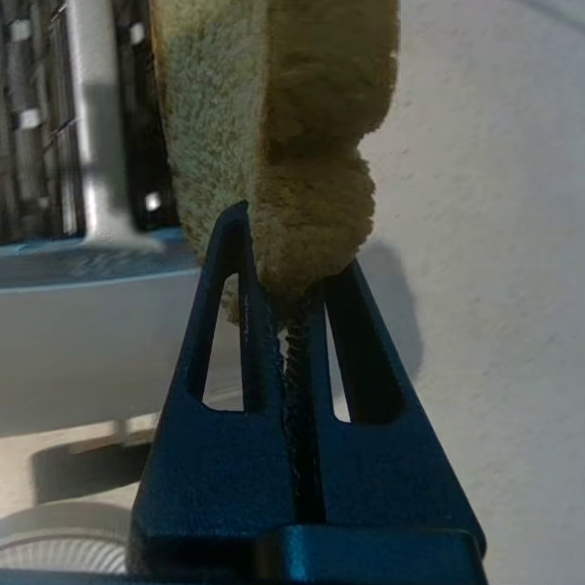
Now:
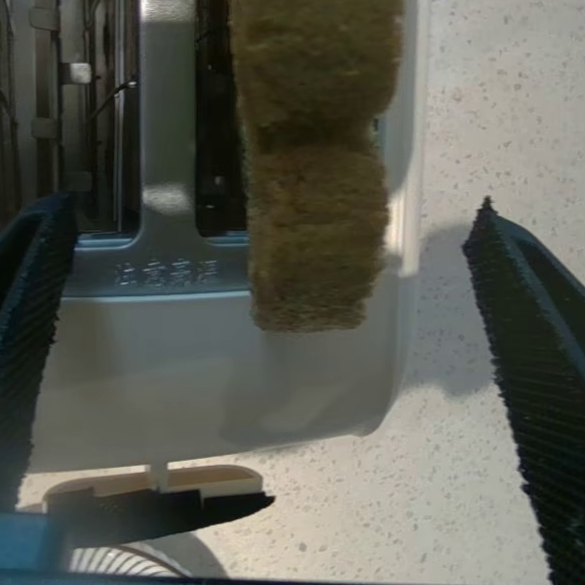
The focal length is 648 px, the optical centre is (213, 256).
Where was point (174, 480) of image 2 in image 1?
[137, 434]
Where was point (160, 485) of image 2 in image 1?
[124, 439]
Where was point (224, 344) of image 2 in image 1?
[163, 316]
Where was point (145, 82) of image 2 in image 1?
[83, 122]
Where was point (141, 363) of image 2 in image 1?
[99, 336]
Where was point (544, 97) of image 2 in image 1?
[433, 110]
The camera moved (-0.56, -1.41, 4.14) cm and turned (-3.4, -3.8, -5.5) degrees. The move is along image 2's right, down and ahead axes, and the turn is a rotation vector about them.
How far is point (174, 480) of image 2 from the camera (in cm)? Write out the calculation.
In image 1: (137, 434)
Lens distortion: small
With the camera's turn undone = (137, 434) rotated by (3.4, 3.8, 5.5) degrees = (166, 386)
Disparity in y = 386 − 480 = -94 px
Pixels from centre = 386 − 256 = 130 px
Depth = (focal length × move down − pixels from centre × move ahead) ÷ disparity = (648 × (-1.41) − 130 × 4.14) ÷ (-94) = (-913.68 − 538.2) ÷ (-94) = -1451.88 ÷ (-94) = 15.4 cm
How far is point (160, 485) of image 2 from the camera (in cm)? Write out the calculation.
In image 1: (124, 439)
Lens distortion: small
With the camera's turn undone = (124, 439) rotated by (3.4, 3.8, 5.5) degrees = (153, 390)
Disparity in y = 390 − 485 = -95 px
Pixels from centre = 390 − 256 = 134 px
Depth = (focal length × move down − pixels from centre × move ahead) ÷ disparity = (648 × (-1.41) − 134 × 4.14) ÷ (-95) = (-913.68 − 554.76) ÷ (-95) = -1468.44 ÷ (-95) = 15.5 cm
